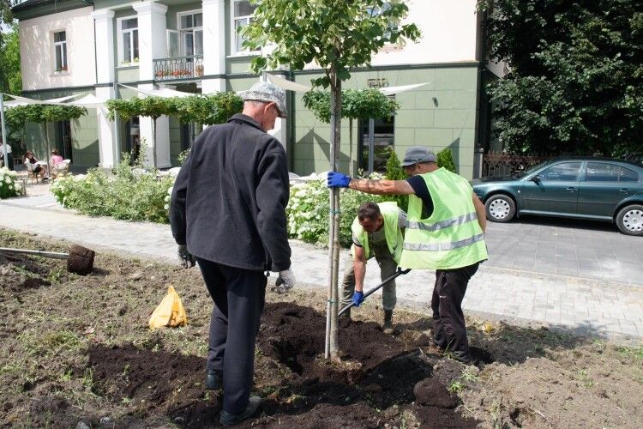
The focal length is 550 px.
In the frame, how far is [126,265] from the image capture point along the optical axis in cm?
716

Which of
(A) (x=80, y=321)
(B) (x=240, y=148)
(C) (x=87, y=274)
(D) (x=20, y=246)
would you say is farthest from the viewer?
(D) (x=20, y=246)

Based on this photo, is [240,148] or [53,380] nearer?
[240,148]

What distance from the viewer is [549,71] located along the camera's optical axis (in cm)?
1439

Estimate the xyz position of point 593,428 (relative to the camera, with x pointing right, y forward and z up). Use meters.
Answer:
(1.60, 3.20, -1.26)

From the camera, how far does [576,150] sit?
14086 millimetres

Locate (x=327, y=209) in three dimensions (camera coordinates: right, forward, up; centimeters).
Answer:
(9, 872, 8)

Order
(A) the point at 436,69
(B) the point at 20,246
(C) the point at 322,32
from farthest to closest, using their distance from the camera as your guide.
(A) the point at 436,69, (B) the point at 20,246, (C) the point at 322,32

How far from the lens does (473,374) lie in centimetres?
373

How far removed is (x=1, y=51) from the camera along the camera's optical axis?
28141mm

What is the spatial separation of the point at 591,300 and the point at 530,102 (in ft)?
30.0

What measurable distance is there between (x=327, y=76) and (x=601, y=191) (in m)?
9.07

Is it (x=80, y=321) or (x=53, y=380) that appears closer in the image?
(x=53, y=380)

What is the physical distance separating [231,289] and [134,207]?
8.50m

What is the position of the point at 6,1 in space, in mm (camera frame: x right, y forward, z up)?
(-14706, 25469, 9944)

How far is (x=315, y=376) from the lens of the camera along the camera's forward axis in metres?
3.87

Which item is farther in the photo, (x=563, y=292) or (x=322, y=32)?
(x=563, y=292)

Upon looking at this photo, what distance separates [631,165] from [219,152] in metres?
10.4

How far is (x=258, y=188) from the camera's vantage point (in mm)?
3000

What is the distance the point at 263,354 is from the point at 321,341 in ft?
1.88

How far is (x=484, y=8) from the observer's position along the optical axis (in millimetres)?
14484

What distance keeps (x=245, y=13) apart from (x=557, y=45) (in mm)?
10154

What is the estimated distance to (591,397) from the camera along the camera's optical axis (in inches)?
138
